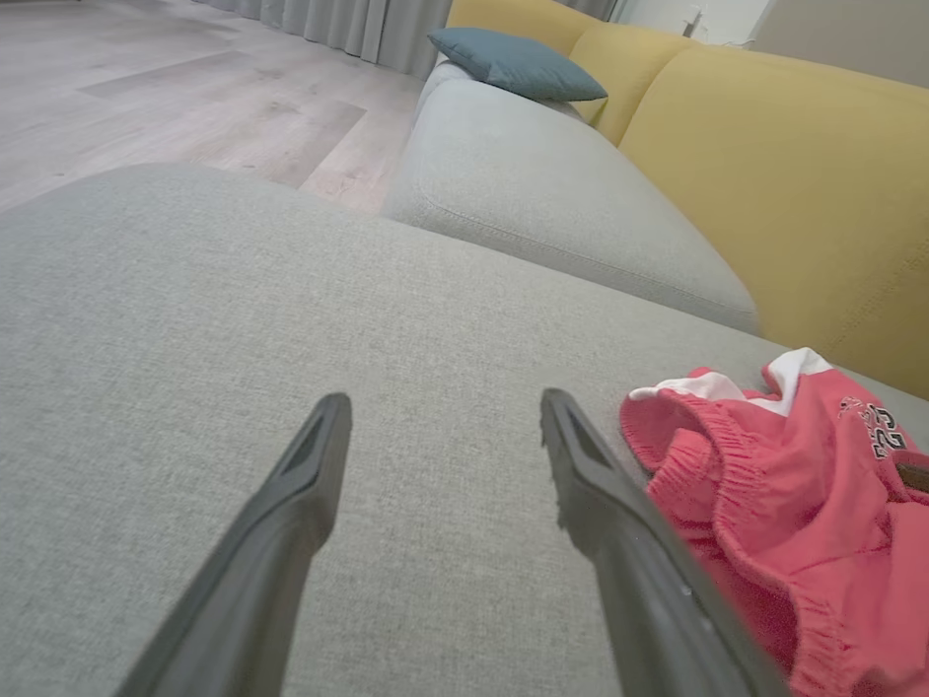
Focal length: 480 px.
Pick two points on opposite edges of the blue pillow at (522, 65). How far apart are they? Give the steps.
Physical size ≈ 64.9 cm
Edge pixels: (431, 33), (606, 96)
Size in the image = √((606 − 431)² + (96 − 33)²) = 186 px
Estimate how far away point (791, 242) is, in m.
0.723
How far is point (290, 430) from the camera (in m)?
0.206
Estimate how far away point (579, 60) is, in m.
2.198
